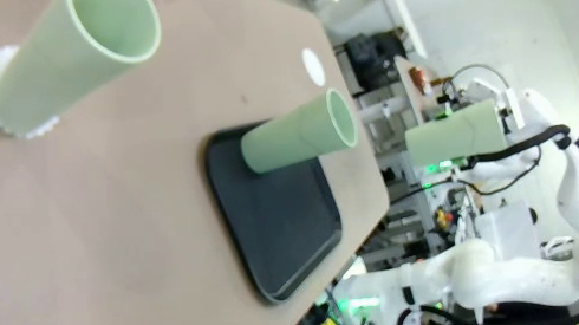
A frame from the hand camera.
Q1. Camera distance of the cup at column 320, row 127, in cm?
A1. About 56.3 centimetres from the camera.

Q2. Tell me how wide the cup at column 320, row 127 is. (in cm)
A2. Somewhere near 7.0 centimetres.

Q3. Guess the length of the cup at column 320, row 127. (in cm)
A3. It comes to about 17.7 centimetres.

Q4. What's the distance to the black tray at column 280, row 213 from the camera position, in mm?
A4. Depth: 695 millimetres.

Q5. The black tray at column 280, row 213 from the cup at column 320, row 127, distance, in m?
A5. approx 0.185 metres

